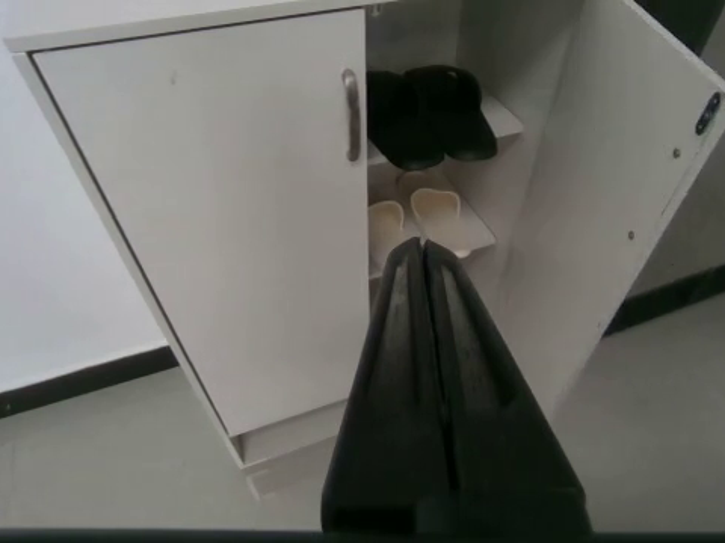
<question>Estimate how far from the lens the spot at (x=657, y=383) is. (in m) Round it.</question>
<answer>Somewhere near 1.16 m.</answer>
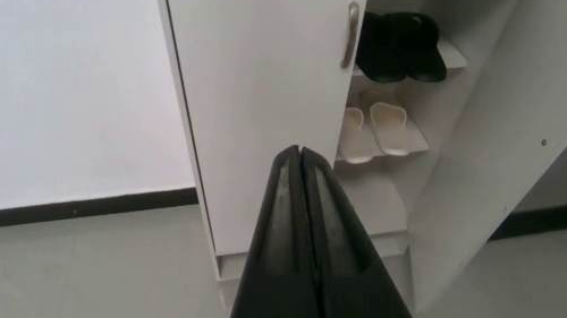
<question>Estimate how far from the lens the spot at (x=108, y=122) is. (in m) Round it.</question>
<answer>Somewhere near 0.98 m.</answer>
